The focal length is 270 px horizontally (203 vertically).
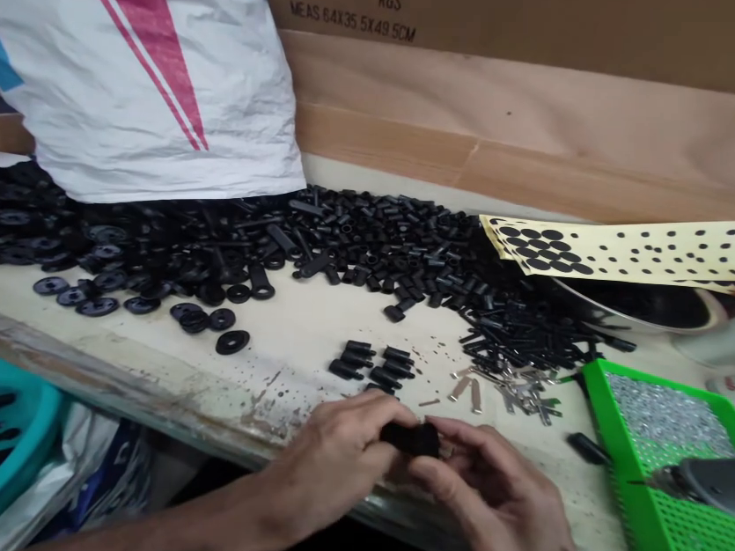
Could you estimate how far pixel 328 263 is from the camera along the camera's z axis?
445mm

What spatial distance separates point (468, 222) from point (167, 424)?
590 mm

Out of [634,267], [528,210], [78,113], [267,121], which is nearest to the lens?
[78,113]

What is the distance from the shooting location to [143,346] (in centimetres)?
30.0

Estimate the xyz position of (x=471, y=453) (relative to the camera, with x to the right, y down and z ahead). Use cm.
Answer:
(7.7, 17.5, 21.7)

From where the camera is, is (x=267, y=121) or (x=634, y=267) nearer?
(x=267, y=121)

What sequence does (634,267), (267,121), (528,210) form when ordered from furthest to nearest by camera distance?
(528,210) > (634,267) > (267,121)

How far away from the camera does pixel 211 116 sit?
34.0cm

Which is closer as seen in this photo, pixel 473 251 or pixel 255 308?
pixel 255 308

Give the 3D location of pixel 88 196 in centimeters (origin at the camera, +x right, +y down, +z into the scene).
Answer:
(-38.3, -14.4, 34.8)

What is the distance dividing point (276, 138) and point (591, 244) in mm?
582

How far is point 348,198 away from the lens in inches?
22.49

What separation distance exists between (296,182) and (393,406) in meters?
0.500

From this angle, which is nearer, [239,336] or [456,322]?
[239,336]

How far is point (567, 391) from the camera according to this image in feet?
1.180

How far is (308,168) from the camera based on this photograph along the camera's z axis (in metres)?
0.615

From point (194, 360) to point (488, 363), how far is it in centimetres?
35.4

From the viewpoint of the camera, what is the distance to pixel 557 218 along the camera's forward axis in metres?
0.568

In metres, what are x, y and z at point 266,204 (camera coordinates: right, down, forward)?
(-0.186, -0.172, 0.488)

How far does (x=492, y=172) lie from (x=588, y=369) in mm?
441

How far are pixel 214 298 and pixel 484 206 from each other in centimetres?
55.0

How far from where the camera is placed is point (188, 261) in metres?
0.372

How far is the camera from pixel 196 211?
42.9 centimetres
